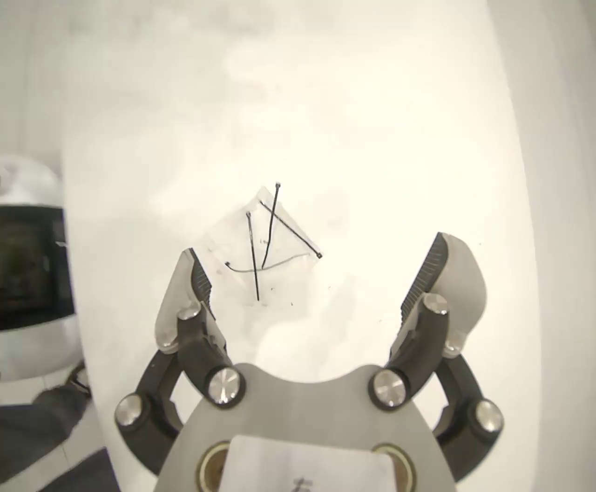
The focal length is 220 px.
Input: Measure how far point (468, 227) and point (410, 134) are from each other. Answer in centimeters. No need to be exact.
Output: 15 centimeters
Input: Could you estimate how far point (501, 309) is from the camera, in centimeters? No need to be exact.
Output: 30 centimeters
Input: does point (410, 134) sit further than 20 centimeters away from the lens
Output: yes
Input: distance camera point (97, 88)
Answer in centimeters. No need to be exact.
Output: 22 centimeters
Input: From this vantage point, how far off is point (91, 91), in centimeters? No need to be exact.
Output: 22 centimeters
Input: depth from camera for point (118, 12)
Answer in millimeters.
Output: 227 millimeters
